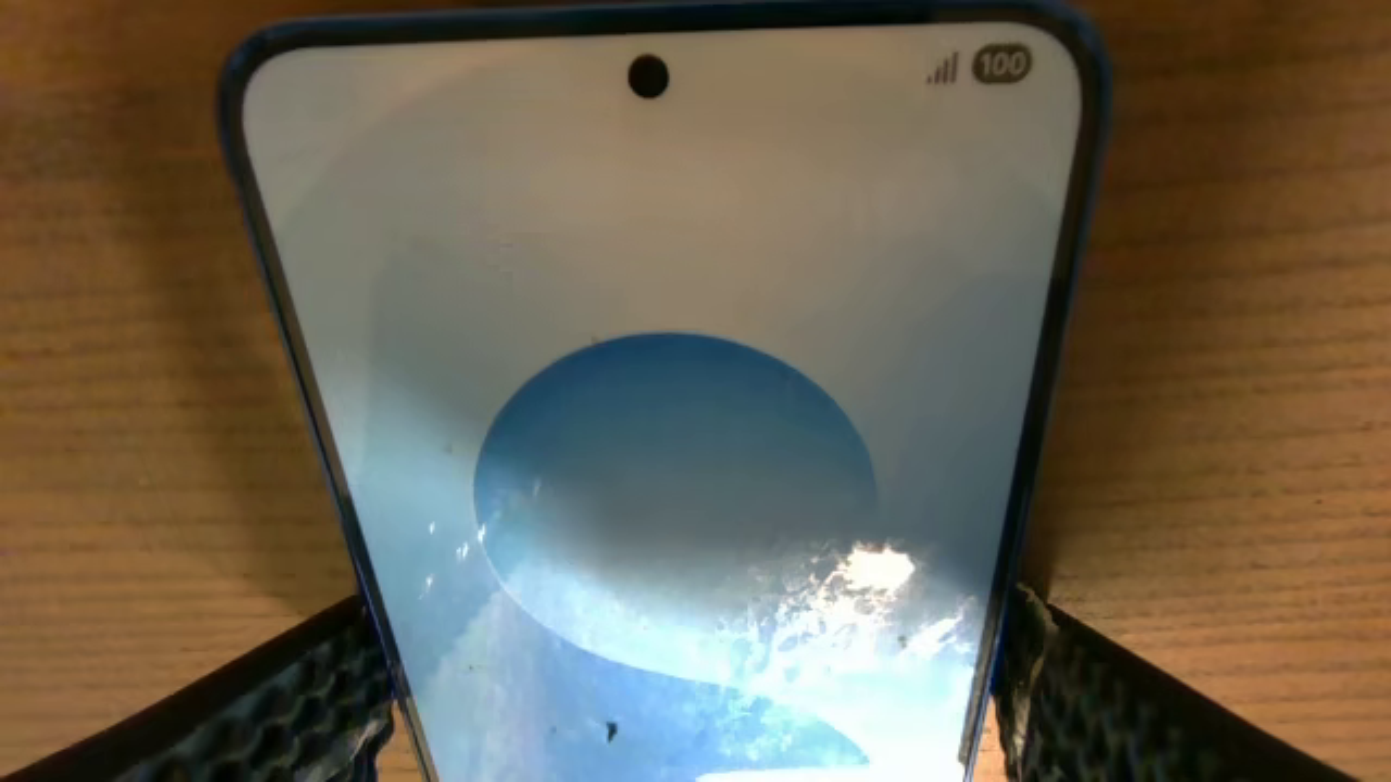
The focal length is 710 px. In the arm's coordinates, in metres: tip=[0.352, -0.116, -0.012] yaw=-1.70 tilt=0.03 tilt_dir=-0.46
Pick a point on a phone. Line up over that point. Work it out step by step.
Phone: pixel (668, 240)
Spot straight below the gripper: (694, 641)
Offset right in the image ≈ -0.002 m
Offset up in the image ≈ 0.056 m
Image right, in the arm's axes = (cos(yaw), sin(yaw)) = (cos(-1.70), sin(-1.70)) = (-0.129, -0.992)
Image up, in the arm's axes = (-sin(yaw), cos(yaw)) = (0.992, -0.129)
Move = offset right × image right + offset up × image up = -0.002 × (-0.129, -0.992) + 0.056 × (0.992, -0.129) = (0.056, -0.005) m
New position = tip + move = (0.352, -0.116) + (0.056, -0.005) = (0.408, -0.121) m
Length of the move = √(0.056² + (-0.005)²) = 0.056 m
Lined up to begin with (within 0.02 m)? 0.056 ≥ 0.02, so no
